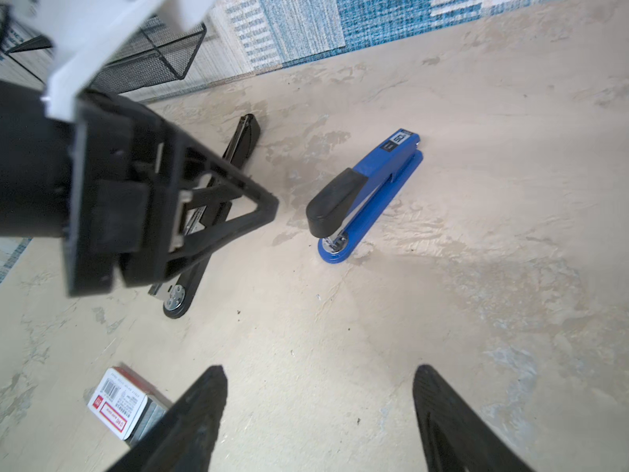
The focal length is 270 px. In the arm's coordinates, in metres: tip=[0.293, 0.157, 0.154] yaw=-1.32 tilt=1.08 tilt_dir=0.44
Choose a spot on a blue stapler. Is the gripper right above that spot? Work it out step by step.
Blue stapler: pixel (343, 212)
Going straight down, the gripper lands at: (378, 402)
Offset right in the picture ≈ -0.004 m
Offset up in the picture ≈ 0.132 m
Picture right, in the arm's axes = (cos(yaw), sin(yaw)) = (cos(-1.32), sin(-1.32)) = (0.248, -0.969)
Picture up, in the arm's axes = (-sin(yaw), cos(yaw)) = (0.969, 0.248)
Move = offset right × picture right + offset up × picture up = -0.004 × (0.248, -0.969) + 0.132 × (0.969, 0.248) = (0.127, 0.037) m
Target = tip + move = (0.293, 0.157) + (0.127, 0.037) = (0.420, 0.194) m
Length of the move = √(0.127² + 0.037²) = 0.132 m
Lined up (within 0.02 m)? 0.132 ≥ 0.02, so no
